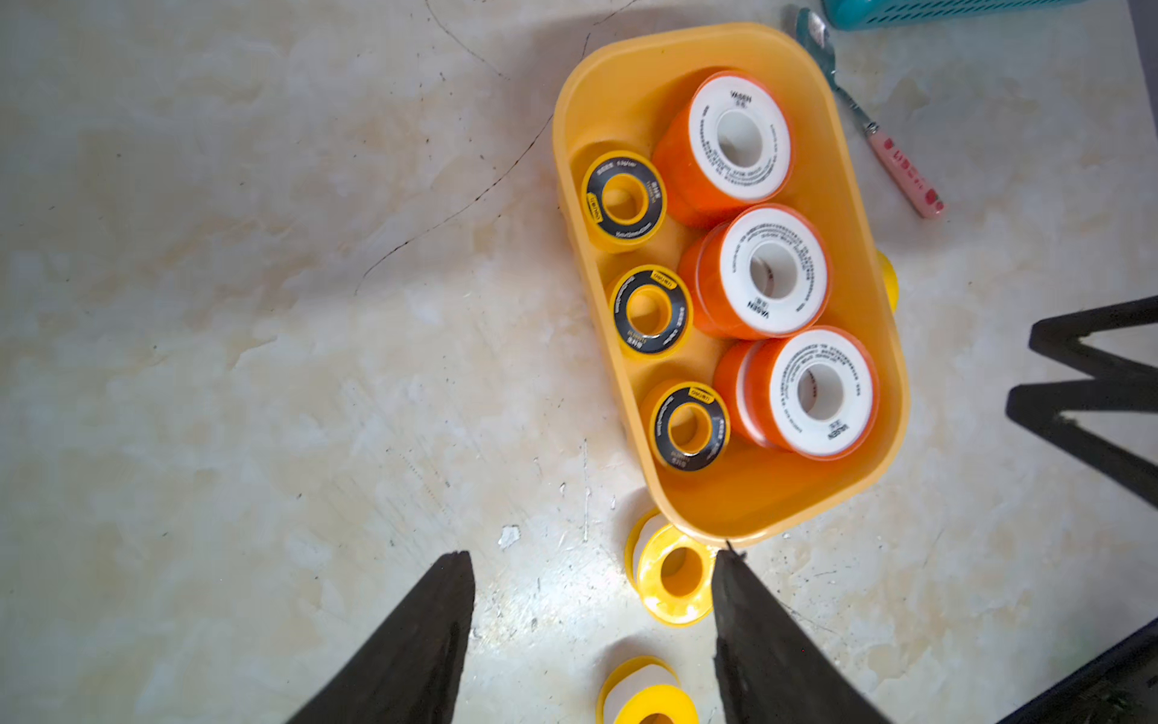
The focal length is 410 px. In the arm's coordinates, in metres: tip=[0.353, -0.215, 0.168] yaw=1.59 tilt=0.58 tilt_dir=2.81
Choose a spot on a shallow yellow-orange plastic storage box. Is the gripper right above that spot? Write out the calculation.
Shallow yellow-orange plastic storage box: pixel (757, 491)
Going straight down, the gripper lands at: (528, 459)
Error right in the picture ≈ 0.129 m
Error up in the picture ≈ -0.016 m
Picture right, in the arm's axes = (cos(yaw), sin(yaw)) = (cos(1.59), sin(1.59)) = (-0.019, 1.000)
Picture up, in the arm's axes = (-sin(yaw), cos(yaw)) = (-1.000, -0.019)
Move = error right · picture right + error up · picture up = 0.129 · (-0.019, 1.000) + (-0.016) · (-1.000, -0.019) = (0.014, 0.129) m
Target = tip + move = (0.353, -0.215) + (0.014, 0.129) = (0.367, -0.086) m
Distance to move = √(0.014² + 0.129²) = 0.130 m
Lined up (within 0.02 m)? 0.130 ≥ 0.02, so no
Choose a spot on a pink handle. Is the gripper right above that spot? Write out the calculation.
Pink handle: pixel (926, 202)
Going straight down, the gripper lands at: (528, 459)
Error right in the picture ≈ 0.290 m
Error up in the picture ≈ 0.164 m
Picture right, in the arm's axes = (cos(yaw), sin(yaw)) = (cos(1.59), sin(1.59)) = (-0.019, 1.000)
Picture up, in the arm's axes = (-sin(yaw), cos(yaw)) = (-1.000, -0.019)
Move = error right · picture right + error up · picture up = 0.290 · (-0.019, 1.000) + 0.164 · (-1.000, -0.019) = (-0.170, 0.287) m
Target = tip + move = (0.353, -0.215) + (-0.170, 0.287) = (0.183, 0.072) m
Distance to move = √((-0.170)² + 0.287²) = 0.334 m
Lined up (within 0.02 m)? 0.334 ≥ 0.02, so no
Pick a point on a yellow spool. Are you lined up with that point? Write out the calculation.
Yellow spool: pixel (669, 559)
Going straight down, the gripper lands at: (528, 459)
Error right in the picture ≈ 0.086 m
Error up in the picture ≈ -0.060 m
Picture right, in the arm's axes = (cos(yaw), sin(yaw)) = (cos(1.59), sin(1.59)) = (-0.019, 1.000)
Picture up, in the arm's axes = (-sin(yaw), cos(yaw)) = (-1.000, -0.019)
Move = error right · picture right + error up · picture up = 0.086 · (-0.019, 1.000) + (-0.060) · (-1.000, -0.019) = (0.058, 0.087) m
Target = tip + move = (0.353, -0.215) + (0.058, 0.087) = (0.411, -0.128) m
Distance to move = √(0.058² + 0.087²) = 0.105 m
Lined up (within 0.02 m)? 0.105 ≥ 0.02, so no
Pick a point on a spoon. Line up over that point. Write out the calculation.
Spoon: pixel (810, 34)
Going straight down, the gripper lands at: (528, 459)
Error right in the picture ≈ 0.193 m
Error up in the picture ≈ 0.268 m
Picture right, in the arm's axes = (cos(yaw), sin(yaw)) = (cos(1.59), sin(1.59)) = (-0.019, 1.000)
Picture up, in the arm's axes = (-sin(yaw), cos(yaw)) = (-1.000, -0.019)
Move = error right · picture right + error up · picture up = 0.193 · (-0.019, 1.000) + 0.268 · (-1.000, -0.019) = (-0.272, 0.188) m
Target = tip + move = (0.353, -0.215) + (-0.272, 0.188) = (0.081, -0.027) m
Distance to move = √((-0.272)² + 0.188²) = 0.331 m
Lined up to begin with (within 0.02 m)? 0.331 ≥ 0.02, so no
